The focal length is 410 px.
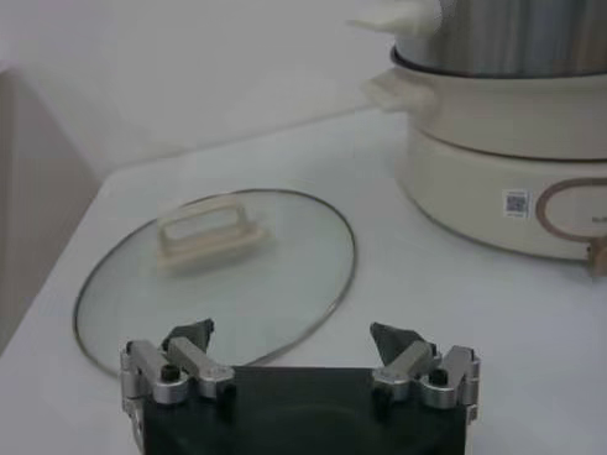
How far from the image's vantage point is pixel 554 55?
0.24 metres

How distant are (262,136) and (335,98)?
13.6 cm

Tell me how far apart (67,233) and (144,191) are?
0.26 metres

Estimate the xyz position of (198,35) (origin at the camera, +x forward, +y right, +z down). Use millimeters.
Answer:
(592, -156, -285)

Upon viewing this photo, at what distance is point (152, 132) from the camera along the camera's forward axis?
65.6cm

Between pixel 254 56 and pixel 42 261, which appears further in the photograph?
pixel 42 261

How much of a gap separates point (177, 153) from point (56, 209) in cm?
24.9

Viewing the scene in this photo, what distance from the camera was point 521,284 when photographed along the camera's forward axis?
1.047ft

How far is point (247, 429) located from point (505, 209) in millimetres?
270

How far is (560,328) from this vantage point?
0.28 meters

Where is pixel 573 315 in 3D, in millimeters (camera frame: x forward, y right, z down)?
(289, 185, 61)

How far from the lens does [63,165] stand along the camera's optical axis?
66.1cm

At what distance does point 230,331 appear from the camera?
329mm

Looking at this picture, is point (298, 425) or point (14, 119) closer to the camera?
point (298, 425)

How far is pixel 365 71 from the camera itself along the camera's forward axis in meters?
0.66

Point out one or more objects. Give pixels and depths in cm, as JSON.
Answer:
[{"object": "cover", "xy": [216, 265], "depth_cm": 39.9}]

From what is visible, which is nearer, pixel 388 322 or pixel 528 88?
pixel 528 88

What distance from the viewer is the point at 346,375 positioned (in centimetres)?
16.0
